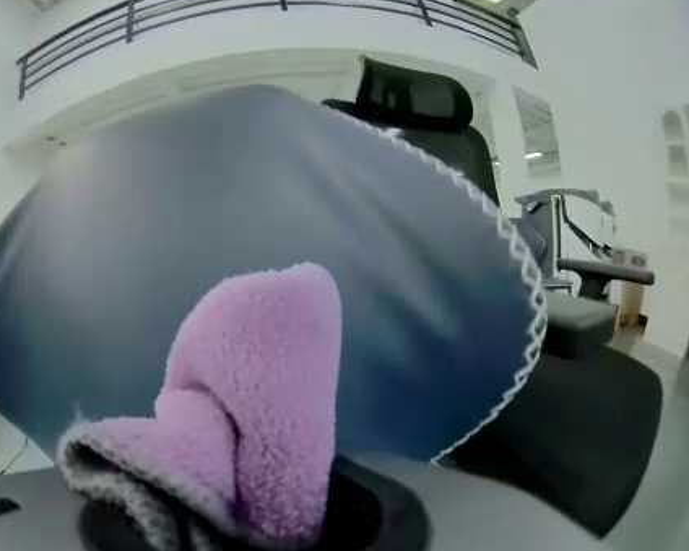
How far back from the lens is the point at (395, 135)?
55.4 cm.
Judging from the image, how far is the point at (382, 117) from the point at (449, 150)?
18.0 cm.
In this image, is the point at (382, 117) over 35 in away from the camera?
No.
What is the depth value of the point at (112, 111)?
170.5 cm.
